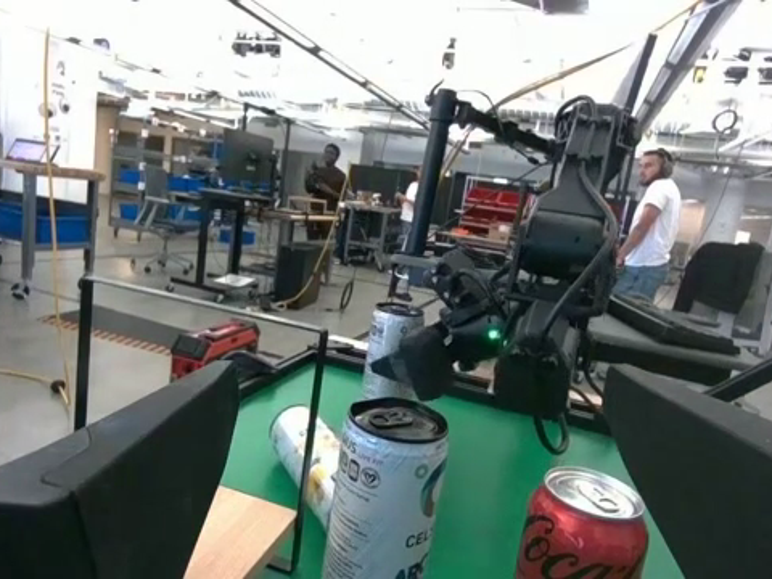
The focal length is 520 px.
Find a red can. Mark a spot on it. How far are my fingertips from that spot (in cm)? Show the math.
Where the fingertips would meet: pixel (424, 386), depth: about 11.0 cm
Red can: pixel (584, 536), depth: about 26.4 cm
Forward = object depth - fingertip depth = 26.4 - 11.0 = 15.4 cm
Right of the fingertips: about 9.6 cm
Down from the fingertips: about 10.4 cm
Straight-line distance = sqrt(forward^2 + right^2 + down^2) = sqrt(15.4^2 + 9.6^2 + 10.4^2) = 20.9 cm
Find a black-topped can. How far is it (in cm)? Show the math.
Pixel: (394, 431)
Edge pixels: (336, 484), (438, 499)
Span in the image = sqrt((438 - 336)^2 + (499 - 484)^2) = 103 px
True span: about 5.3 cm
Depth = focal length * true span / span in the image = 520 * 5.3 / 103 = 26.8 cm
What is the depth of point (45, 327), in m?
3.419
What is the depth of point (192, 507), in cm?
8.5
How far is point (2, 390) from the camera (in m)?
2.477
